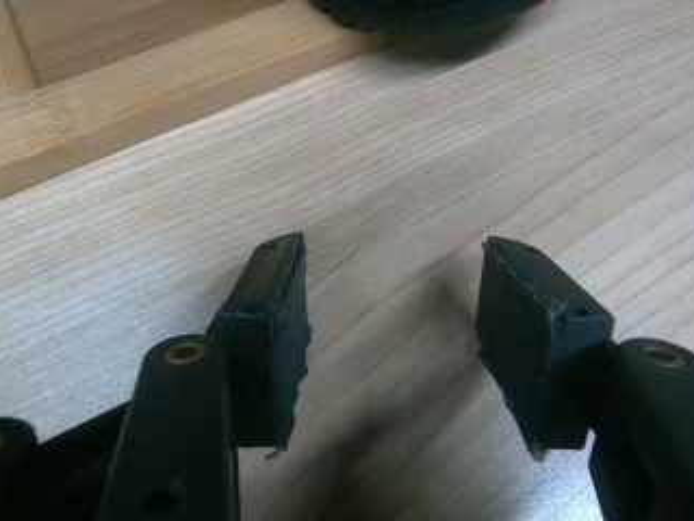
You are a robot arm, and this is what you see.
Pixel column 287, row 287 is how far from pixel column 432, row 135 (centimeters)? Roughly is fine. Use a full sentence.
Measured in 3D, the distance from pixel column 432, row 135 to pixel column 287, row 287 is 7 cm.
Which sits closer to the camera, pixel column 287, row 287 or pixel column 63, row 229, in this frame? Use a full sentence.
For pixel column 287, row 287 versus pixel column 63, row 229, closer to the camera is pixel column 287, row 287.
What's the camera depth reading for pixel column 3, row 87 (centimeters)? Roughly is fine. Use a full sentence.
The camera depth at pixel column 3, row 87 is 12 cm.
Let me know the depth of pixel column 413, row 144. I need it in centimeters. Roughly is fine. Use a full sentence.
Along the camera's viewing axis, pixel column 413, row 144 is 13 cm out.
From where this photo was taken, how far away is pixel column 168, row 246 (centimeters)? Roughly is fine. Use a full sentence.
From the lens, pixel column 168, row 246 is about 12 cm away.
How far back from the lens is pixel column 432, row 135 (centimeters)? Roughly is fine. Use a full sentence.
The camera is separated from pixel column 432, row 135 by 13 cm.
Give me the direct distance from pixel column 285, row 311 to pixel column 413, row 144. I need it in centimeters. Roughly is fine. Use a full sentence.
The actual distance between pixel column 285, row 311 and pixel column 413, row 144 is close to 7 cm.
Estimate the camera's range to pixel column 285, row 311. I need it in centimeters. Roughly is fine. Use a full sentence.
The distance between the lens and pixel column 285, row 311 is 8 cm.
